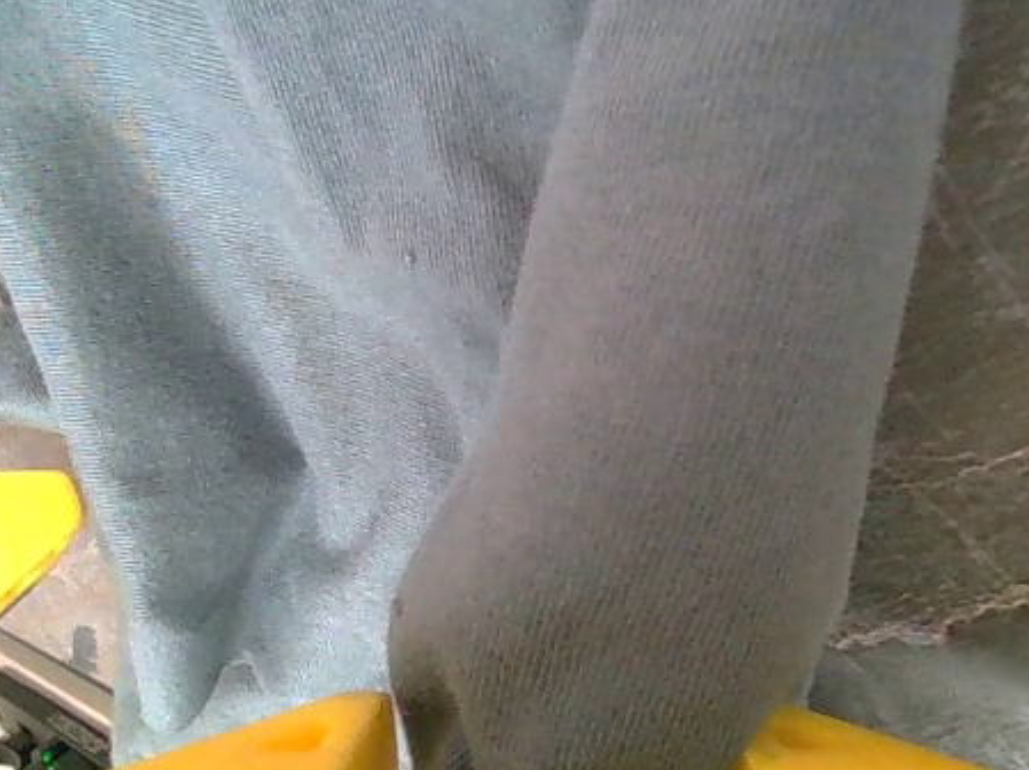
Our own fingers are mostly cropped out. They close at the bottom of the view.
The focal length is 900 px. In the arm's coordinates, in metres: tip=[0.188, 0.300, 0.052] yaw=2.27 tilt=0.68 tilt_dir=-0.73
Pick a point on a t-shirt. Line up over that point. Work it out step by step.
T-shirt: at (720, 381)
Spot straight below the gripper: (549, 732)
Error right in the image ~ 0.011 m
Error up in the image ~ 0.043 m
Image right, in the arm's axes = (cos(yaw), sin(yaw)) = (cos(2.27), sin(2.27)) = (-0.644, 0.765)
Image up, in the arm's axes = (-sin(yaw), cos(yaw)) = (-0.765, -0.644)
Move = error right * image right + error up * image up = 0.011 * (-0.644, 0.765) + 0.043 * (-0.765, -0.644) = (-0.040, -0.019) m
New position = tip + move = (0.188, 0.300) + (-0.040, -0.019) = (0.148, 0.281) m
Distance to move = sqrt((-0.040)**2 + (-0.019)**2) = 0.044 m
Lined up before the move (within 0.02 m)? 0.044 >= 0.02, so no
